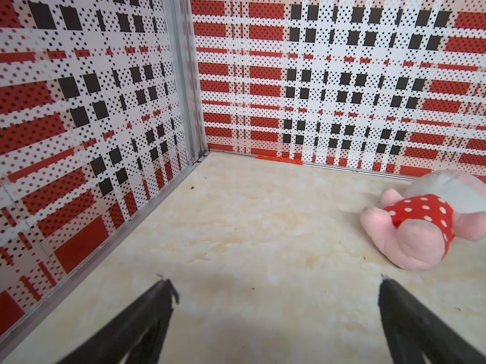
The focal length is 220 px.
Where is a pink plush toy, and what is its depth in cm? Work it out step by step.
Location: (448, 206)
Endpoints: (377, 246), (484, 184)
Size in the image = √((484 − 377)² + (246 − 184)²) = 124 px
True size ≈ 16.2 cm
Distance from the camera = focal length × true size ÷ size in the image = 220 × 16.2 ÷ 124 = 28.7 cm
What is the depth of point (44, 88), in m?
0.24
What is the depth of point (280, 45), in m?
0.43
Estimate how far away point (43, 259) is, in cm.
26.2
